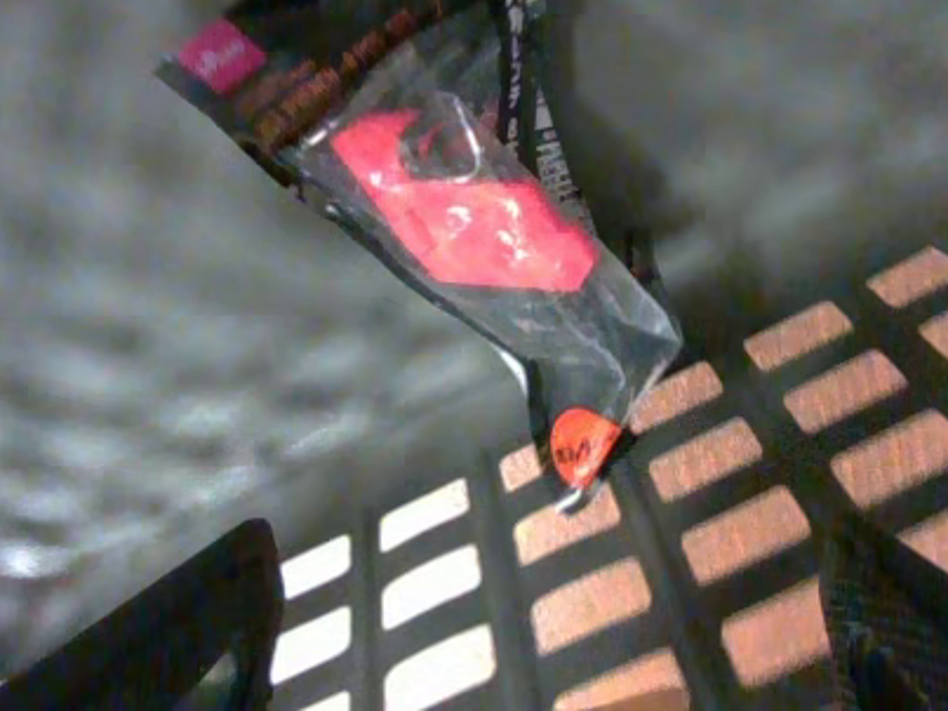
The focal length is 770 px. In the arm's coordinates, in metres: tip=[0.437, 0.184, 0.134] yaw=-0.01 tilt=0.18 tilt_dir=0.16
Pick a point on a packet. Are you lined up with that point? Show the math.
Packet: at (358, 71)
Where the gripper would land: (491, 290)
Gap right in the image ≈ -0.026 m
Gap up in the image ≈ 0.045 m
Image right, in the arm's axes = (cos(yaw), sin(yaw)) = (cos(-0.01), sin(-0.01)) = (1.000, -0.010)
Image up, in the arm's axes = (-sin(yaw), cos(yaw)) = (0.010, 1.000)
Move = gap right × image right + gap up × image up = -0.026 × (1.000, -0.010) + 0.045 × (0.010, 1.000) = (-0.026, 0.045) m
Goal = tip + move = (0.437, 0.184) + (-0.026, 0.045) = (0.411, 0.229) m
Distance to move = √((-0.026)² + 0.045²) = 0.052 m
Lined up (within 0.02 m)? 0.052 ≥ 0.02, so no
